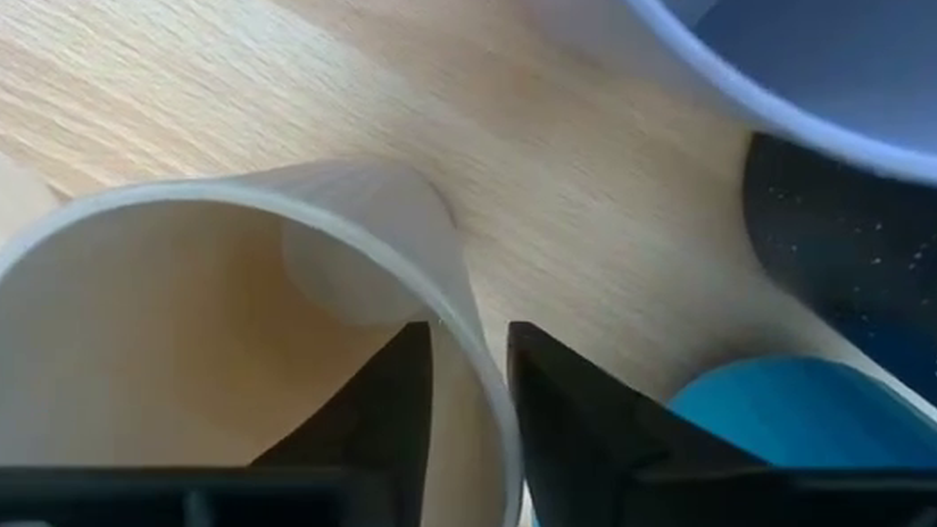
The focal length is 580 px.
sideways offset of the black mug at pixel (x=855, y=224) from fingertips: 0.08 m right
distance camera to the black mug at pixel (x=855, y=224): 0.11 m
